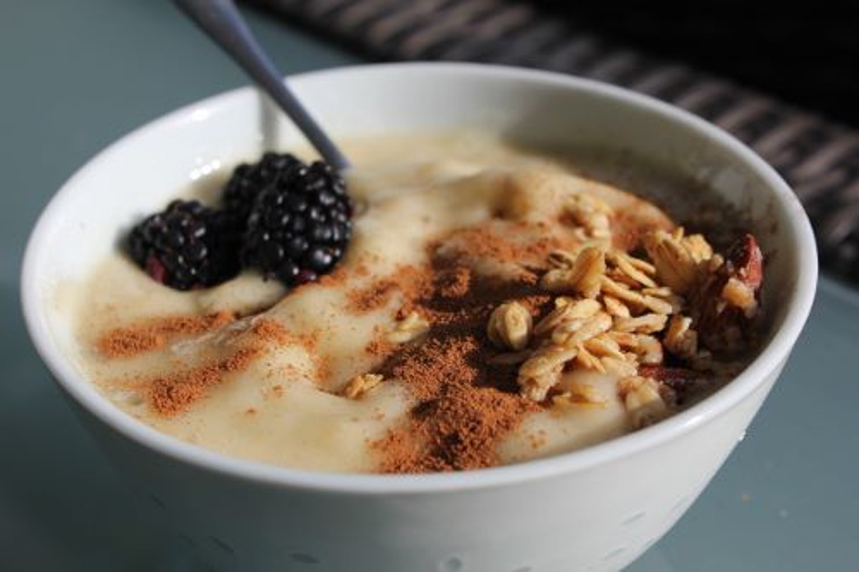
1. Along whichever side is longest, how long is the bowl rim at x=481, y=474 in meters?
Estimated 0.122 m.
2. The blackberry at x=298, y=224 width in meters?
Somewhere near 0.019 m.
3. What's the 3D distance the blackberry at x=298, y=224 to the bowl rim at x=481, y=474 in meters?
Just about 0.091 m.
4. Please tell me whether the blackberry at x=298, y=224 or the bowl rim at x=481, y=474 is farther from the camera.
The blackberry is the farther one.
